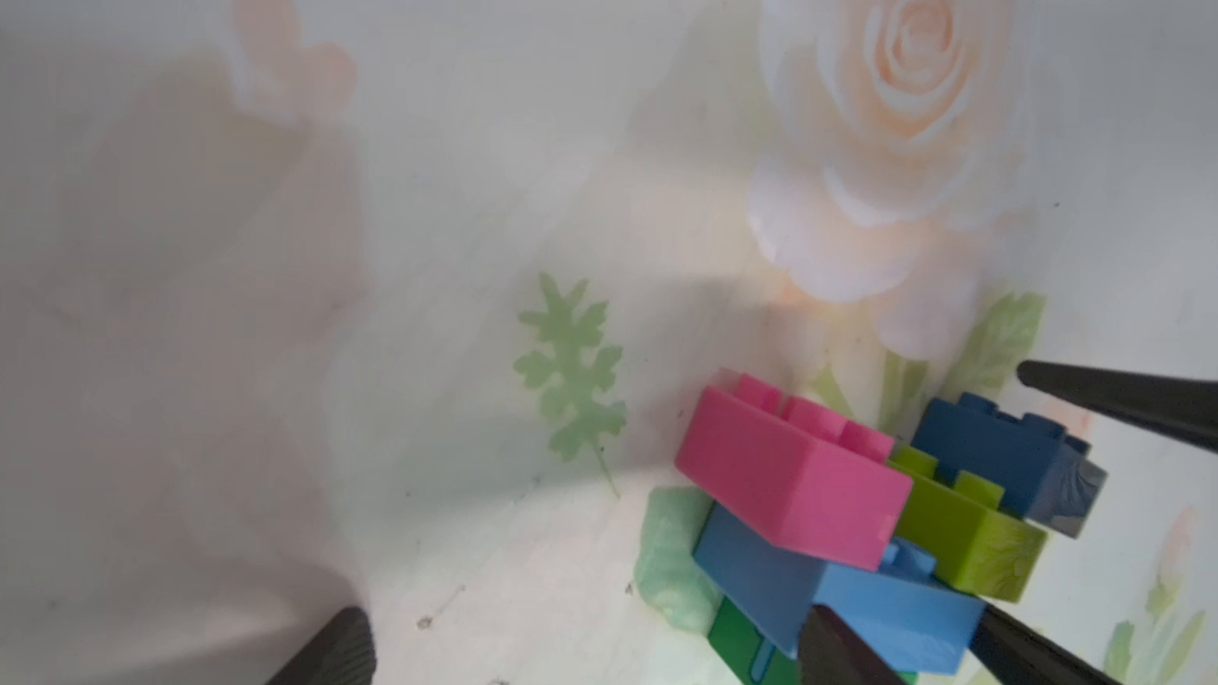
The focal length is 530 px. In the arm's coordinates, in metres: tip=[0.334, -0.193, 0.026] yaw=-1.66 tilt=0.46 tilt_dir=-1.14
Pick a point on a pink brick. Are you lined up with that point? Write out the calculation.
Pink brick: pixel (795, 472)
Going straight down, the gripper lands at: (554, 571)
Gap right in the image ~ 0.039 m
Gap up in the image ~ 0.026 m
Image right, in the arm's axes = (cos(yaw), sin(yaw)) = (cos(-1.66), sin(-1.66)) = (-0.089, -0.996)
Image up, in the arm's axes = (-sin(yaw), cos(yaw)) = (0.996, -0.089)
Move = gap right * image right + gap up * image up = 0.039 * (-0.089, -0.996) + 0.026 * (0.996, -0.089) = (0.022, -0.041) m
Goal = tip + move = (0.334, -0.193) + (0.022, -0.041) = (0.356, -0.234) m
Distance to move = sqrt(0.022**2 + (-0.041)**2) = 0.047 m
Lined up (within 0.02 m)? 0.047 >= 0.02, so no
